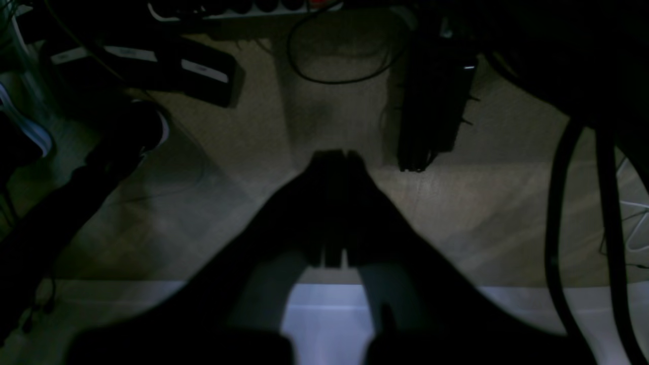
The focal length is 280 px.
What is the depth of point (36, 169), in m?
0.84
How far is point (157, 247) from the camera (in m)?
1.09
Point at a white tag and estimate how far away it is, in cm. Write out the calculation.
Pixel: (190, 66)
Edge pixels: (181, 63), (228, 79)
Apparent size = √((228 − 181)² + (79 − 63)²) = 50 px
Physical size ≈ 9.7 cm
Distance = focal length × physical size / apparent size = 280 × 9.7 / 50 = 54.3 cm
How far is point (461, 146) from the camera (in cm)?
69.8
